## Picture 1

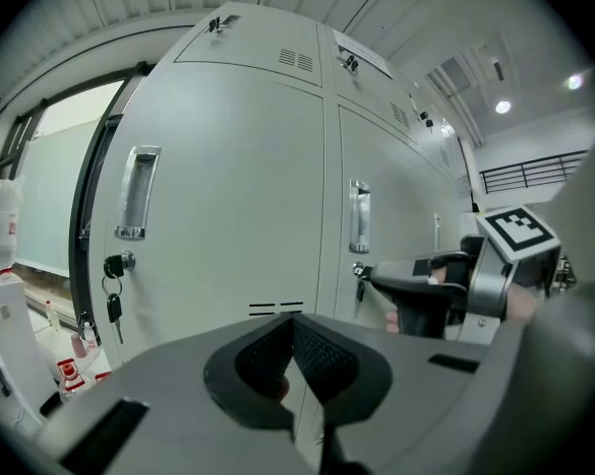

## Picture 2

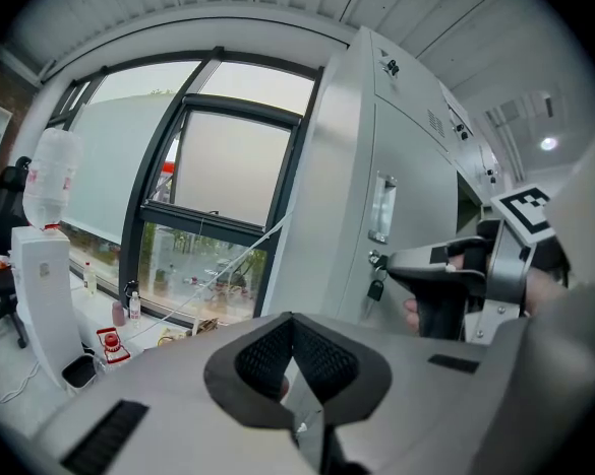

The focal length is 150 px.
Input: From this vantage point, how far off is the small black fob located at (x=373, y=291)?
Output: 19.2 cm
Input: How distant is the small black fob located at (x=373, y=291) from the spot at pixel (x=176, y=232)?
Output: 118.4 cm
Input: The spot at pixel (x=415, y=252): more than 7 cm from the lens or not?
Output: yes
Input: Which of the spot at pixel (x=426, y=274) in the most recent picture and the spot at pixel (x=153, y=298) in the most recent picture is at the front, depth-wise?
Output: the spot at pixel (x=426, y=274) in the most recent picture
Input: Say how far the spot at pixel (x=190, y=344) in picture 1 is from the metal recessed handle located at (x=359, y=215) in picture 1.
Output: 23.7 cm
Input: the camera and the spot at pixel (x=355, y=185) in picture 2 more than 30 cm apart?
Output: no
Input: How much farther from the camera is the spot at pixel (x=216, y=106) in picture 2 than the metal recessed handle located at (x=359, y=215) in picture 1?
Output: 56.8 cm
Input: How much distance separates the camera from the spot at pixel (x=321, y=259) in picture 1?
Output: 19.6 cm
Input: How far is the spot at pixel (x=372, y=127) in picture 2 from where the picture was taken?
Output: 21.4 cm
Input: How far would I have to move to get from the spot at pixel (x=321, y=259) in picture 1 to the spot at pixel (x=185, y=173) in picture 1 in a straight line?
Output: 19.2 cm
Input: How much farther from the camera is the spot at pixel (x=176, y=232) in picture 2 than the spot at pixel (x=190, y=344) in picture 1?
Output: 83.9 cm
